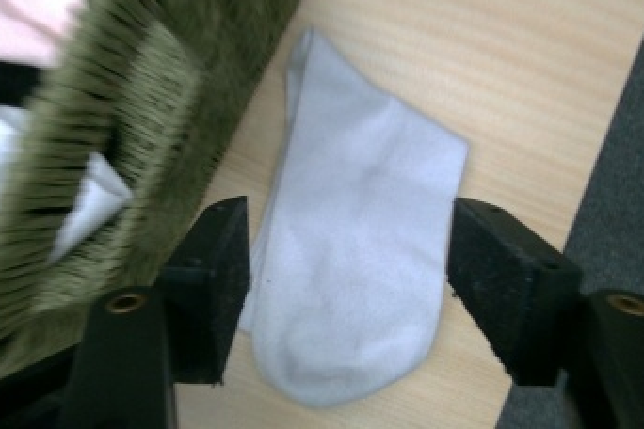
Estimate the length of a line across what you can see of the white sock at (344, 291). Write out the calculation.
Real size ≈ 15.1 cm
Edge pixels: (322, 405), (383, 93)
Size in the image = √((383 − 322)² + (405 − 93)²) = 318 px
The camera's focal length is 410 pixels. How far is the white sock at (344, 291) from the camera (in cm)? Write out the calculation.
Depth = focal length × real size / size in the image = 410 × 15.1 / 318 = 19.5 cm
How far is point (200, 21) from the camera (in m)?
0.11
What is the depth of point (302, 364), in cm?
19.3
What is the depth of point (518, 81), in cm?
19.8
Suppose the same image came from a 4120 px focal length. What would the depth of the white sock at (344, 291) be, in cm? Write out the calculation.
Depth = focal length × real size / size in the image = 4120 × 15.1 / 318 = 195.6 cm
